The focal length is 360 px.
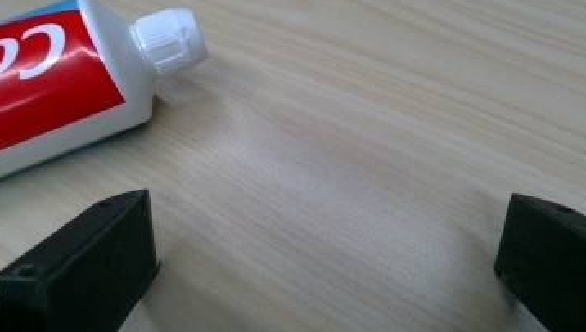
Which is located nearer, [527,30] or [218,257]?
[218,257]

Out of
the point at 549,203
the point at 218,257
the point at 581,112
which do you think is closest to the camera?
the point at 549,203

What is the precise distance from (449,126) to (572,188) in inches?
1.58

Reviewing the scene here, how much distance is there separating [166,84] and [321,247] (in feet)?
0.261

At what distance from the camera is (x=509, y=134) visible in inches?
4.63

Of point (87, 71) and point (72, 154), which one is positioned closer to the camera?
point (87, 71)

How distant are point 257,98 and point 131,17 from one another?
6.7 cm

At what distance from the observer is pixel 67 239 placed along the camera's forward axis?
6.1 cm

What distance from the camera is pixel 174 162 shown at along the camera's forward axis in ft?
0.365

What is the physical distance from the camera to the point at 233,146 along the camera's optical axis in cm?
11.4

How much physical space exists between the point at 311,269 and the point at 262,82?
6.8 centimetres

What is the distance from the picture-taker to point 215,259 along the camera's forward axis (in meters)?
0.097

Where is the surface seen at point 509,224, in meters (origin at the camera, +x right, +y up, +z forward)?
(0.050, -0.014, 0.081)

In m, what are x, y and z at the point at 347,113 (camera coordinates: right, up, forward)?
(0.018, 0.018, 0.121)

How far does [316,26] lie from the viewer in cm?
14.1

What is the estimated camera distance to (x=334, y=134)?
11.7cm

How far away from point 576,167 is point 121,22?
0.144 metres

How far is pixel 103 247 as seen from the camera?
6.4 centimetres

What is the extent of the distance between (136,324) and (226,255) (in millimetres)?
28

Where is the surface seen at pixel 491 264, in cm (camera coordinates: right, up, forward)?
(5.5, -2.7, 9.7)

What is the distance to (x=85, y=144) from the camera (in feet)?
0.343

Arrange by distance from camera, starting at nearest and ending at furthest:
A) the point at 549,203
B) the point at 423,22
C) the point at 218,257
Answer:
the point at 549,203
the point at 218,257
the point at 423,22
